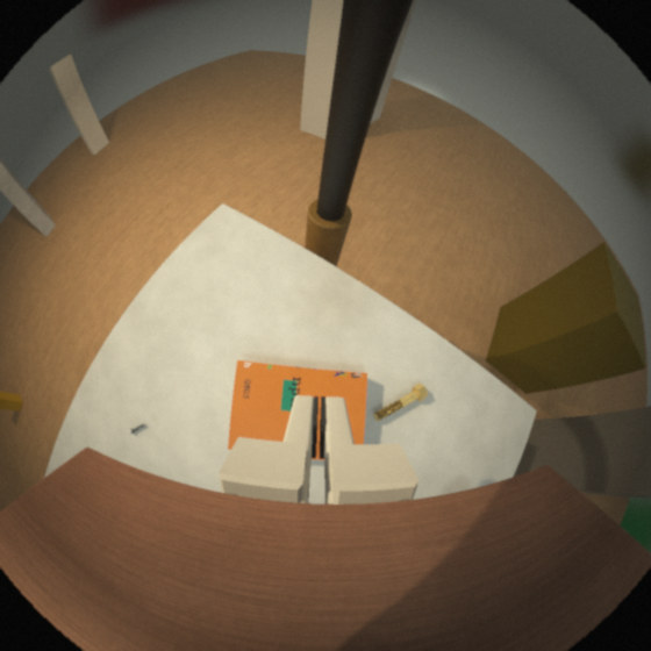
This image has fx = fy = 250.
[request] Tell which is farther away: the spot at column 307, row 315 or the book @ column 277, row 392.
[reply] The spot at column 307, row 315.
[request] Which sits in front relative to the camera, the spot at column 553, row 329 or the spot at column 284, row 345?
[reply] The spot at column 284, row 345.
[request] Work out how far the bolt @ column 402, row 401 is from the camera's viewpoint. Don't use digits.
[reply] Thirty-seven centimetres.
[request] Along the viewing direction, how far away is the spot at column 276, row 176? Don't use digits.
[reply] One hundred thirty-six centimetres.
